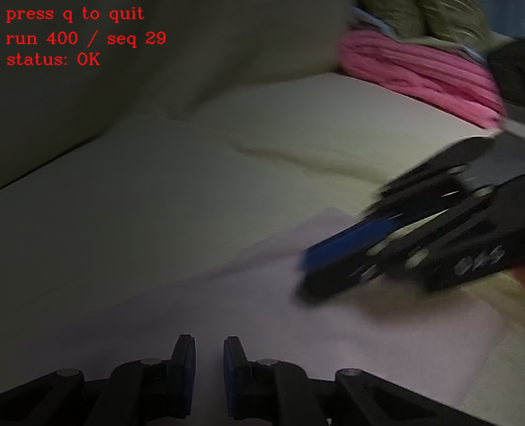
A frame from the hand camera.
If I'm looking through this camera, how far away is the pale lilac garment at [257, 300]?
Depth: 24.8 centimetres.
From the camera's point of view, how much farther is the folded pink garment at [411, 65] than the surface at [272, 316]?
It's 46.0 centimetres deeper.
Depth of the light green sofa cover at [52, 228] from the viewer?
Maybe 32.6 centimetres.
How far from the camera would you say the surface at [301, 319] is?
Its depth is about 23.6 centimetres.
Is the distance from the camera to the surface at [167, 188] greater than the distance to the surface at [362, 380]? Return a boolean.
True
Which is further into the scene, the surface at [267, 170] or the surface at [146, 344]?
That's the surface at [267, 170].
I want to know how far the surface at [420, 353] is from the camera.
About 21.5 centimetres from the camera.
